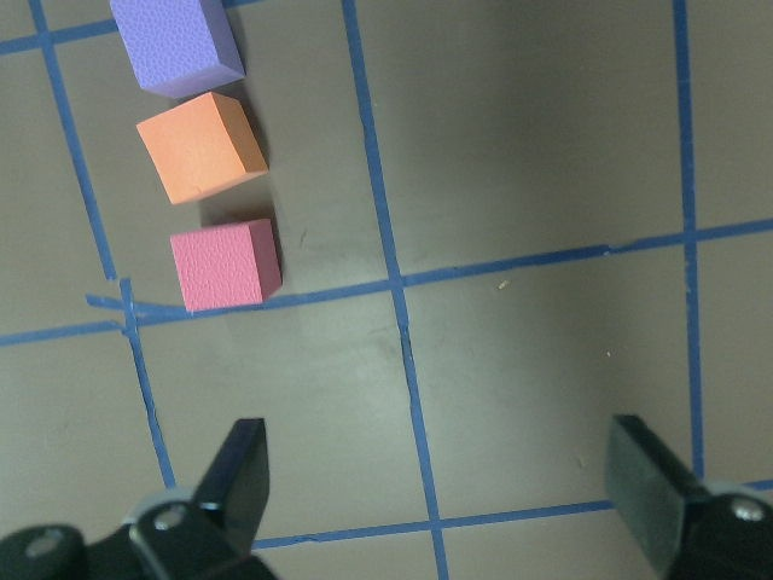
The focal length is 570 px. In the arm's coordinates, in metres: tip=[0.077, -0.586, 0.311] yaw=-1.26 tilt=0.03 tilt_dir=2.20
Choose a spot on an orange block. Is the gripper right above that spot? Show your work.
Orange block: pixel (202, 145)
Going straight down, the gripper lands at: (429, 253)
Offset right in the picture: about -0.158 m
Offset up in the picture: about 0.087 m
Picture right, in the arm's axes = (cos(yaw), sin(yaw)) = (cos(-1.26), sin(-1.26)) = (0.306, -0.952)
Picture up, in the arm's axes = (-sin(yaw), cos(yaw)) = (0.952, 0.306)
Move = offset right * picture right + offset up * picture up = -0.158 * (0.306, -0.952) + 0.087 * (0.952, 0.306) = (0.034, 0.177) m
Target = tip + move = (0.077, -0.586) + (0.034, 0.177) = (0.111, -0.409) m
Distance to move = sqrt(0.034^2 + 0.177^2) = 0.180 m
Lined up (within 0.02 m)? 0.180 >= 0.02, so no
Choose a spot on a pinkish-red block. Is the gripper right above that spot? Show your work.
Pinkish-red block: pixel (226, 262)
Going straight down, the gripper lands at: (429, 253)
Offset right in the picture: about -0.149 m
Offset up in the picture: about 0.004 m
Picture right, in the arm's axes = (cos(yaw), sin(yaw)) = (cos(-1.26), sin(-1.26)) = (0.306, -0.952)
Picture up, in the arm's axes = (-sin(yaw), cos(yaw)) = (0.952, 0.306)
Move = offset right * picture right + offset up * picture up = -0.149 * (0.306, -0.952) + 0.004 * (0.952, 0.306) = (-0.042, 0.143) m
Target = tip + move = (0.077, -0.586) + (-0.042, 0.143) = (0.035, -0.443) m
Distance to move = sqrt((-0.042)^2 + 0.143^2) = 0.149 m
Lined up (within 0.02 m)? 0.149 >= 0.02, so no
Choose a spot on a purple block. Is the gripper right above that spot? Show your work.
Purple block: pixel (181, 45)
Going straight down, the gripper lands at: (429, 253)
Offset right in the picture: about -0.165 m
Offset up in the picture: about 0.152 m
Picture right, in the arm's axes = (cos(yaw), sin(yaw)) = (cos(-1.26), sin(-1.26)) = (0.306, -0.952)
Picture up, in the arm's axes = (-sin(yaw), cos(yaw)) = (0.952, 0.306)
Move = offset right * picture right + offset up * picture up = -0.165 * (0.306, -0.952) + 0.152 * (0.952, 0.306) = (0.094, 0.204) m
Target = tip + move = (0.077, -0.586) + (0.094, 0.204) = (0.171, -0.382) m
Distance to move = sqrt(0.094^2 + 0.204^2) = 0.225 m
Lined up (within 0.02 m)? 0.225 >= 0.02, so no
